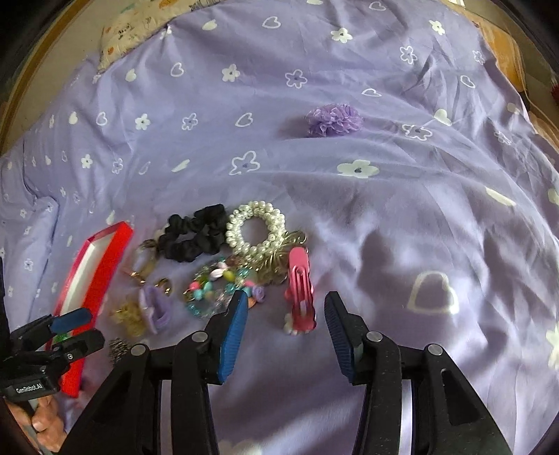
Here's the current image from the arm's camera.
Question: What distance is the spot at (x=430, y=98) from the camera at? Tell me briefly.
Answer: The spot at (x=430, y=98) sits about 27.1 cm away.

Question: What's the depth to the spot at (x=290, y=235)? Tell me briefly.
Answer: The spot at (x=290, y=235) sits about 17.6 cm away.

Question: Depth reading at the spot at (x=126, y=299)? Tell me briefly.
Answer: Close to 20.3 cm.

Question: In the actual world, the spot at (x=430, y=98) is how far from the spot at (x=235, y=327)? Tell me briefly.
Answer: They're about 46.8 cm apart.

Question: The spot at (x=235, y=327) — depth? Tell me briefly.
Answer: It's about 9.0 cm away.

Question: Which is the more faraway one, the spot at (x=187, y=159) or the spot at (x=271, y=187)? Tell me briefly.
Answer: the spot at (x=187, y=159)

